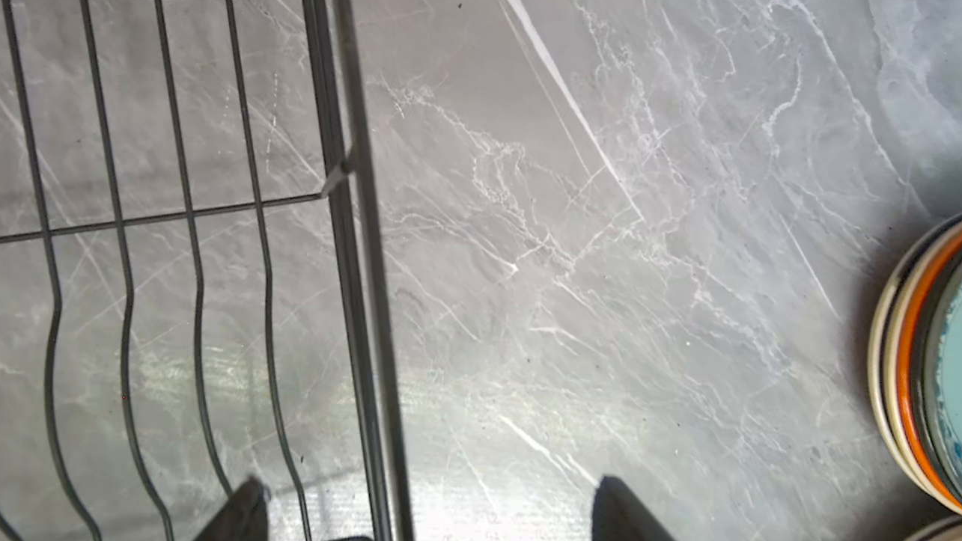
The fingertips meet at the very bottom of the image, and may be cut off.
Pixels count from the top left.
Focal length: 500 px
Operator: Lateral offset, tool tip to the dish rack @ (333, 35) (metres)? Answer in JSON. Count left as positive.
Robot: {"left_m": 0.041}
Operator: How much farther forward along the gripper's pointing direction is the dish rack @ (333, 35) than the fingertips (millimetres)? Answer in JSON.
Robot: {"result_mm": 175}
